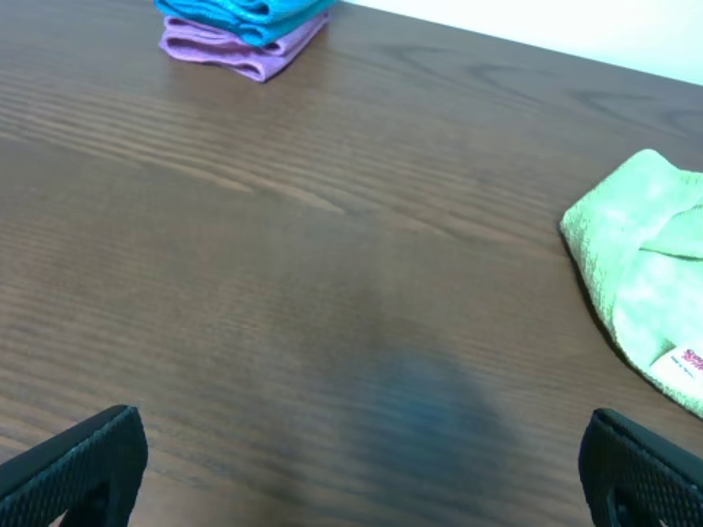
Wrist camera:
Relative to the camera, is the surface at (507, 59) farther off than the surface at (596, 485)?
Answer:
Yes
depth check: the surface at (422, 87) beyond the surface at (634, 280)?
Answer:
Yes
Distance of the surface at (426, 466) from the lens (inches)?
Answer:
Roughly 8.6 inches
What distance is there between the surface at (422, 87) and the surface at (634, 280) (inches)?
Answer:
Roughly 10.0 inches
Let me check the distance from the surface at (557, 88) to the surface at (596, 485). (Unit: inches)
Answer:
Roughly 19.3 inches
How much distance separates the camera from the surface at (557, 88) (inches)?
Answer:
Roughly 19.4 inches
Camera-to-surface at (27, 233) range (inches)?
Answer:
Roughly 10.7 inches
If I drew a straight line from the surface at (27, 233) to the surface at (507, 59), how long would it be (inches)?
Answer:
Roughly 19.0 inches
